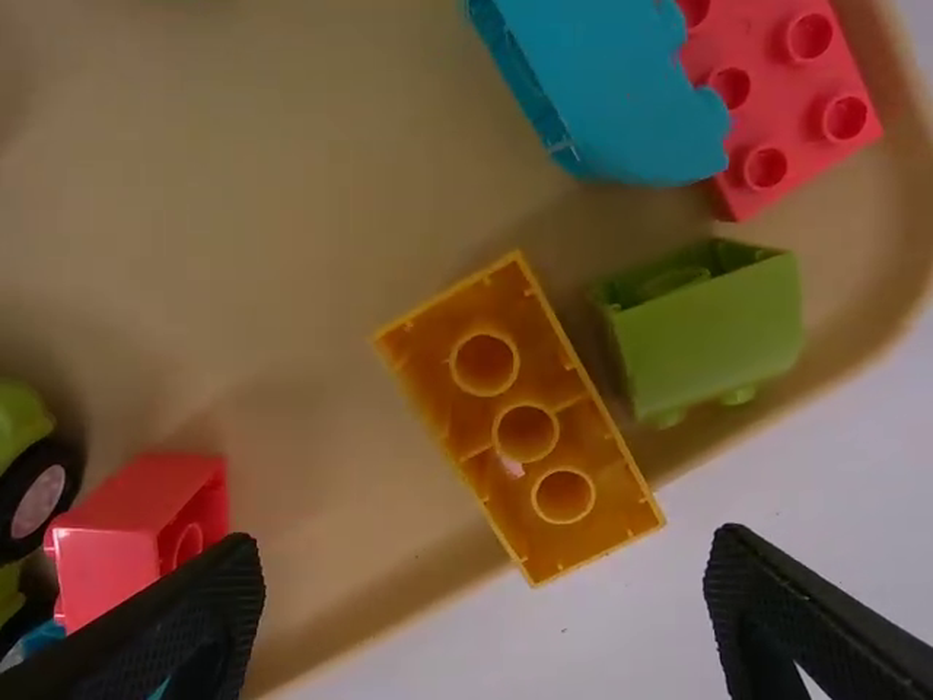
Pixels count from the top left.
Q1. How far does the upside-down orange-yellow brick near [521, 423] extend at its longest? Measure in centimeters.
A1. 6.4 cm

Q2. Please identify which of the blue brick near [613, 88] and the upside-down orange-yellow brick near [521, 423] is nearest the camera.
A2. the blue brick

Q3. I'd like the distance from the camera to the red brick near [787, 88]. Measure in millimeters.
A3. 106 mm

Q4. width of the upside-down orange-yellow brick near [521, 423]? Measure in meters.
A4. 0.032 m

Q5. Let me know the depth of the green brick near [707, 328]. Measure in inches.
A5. 3.9 in

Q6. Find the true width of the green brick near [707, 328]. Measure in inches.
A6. 1.3 in

